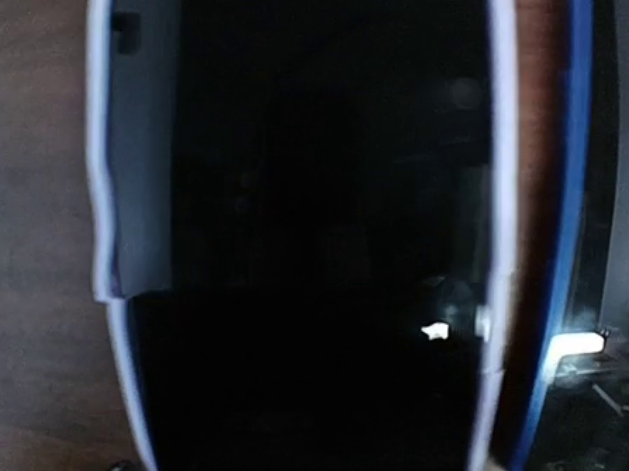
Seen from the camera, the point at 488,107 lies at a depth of 81 mm.
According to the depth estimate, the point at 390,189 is 84 mm from the camera.
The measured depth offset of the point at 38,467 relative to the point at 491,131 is 22 mm.
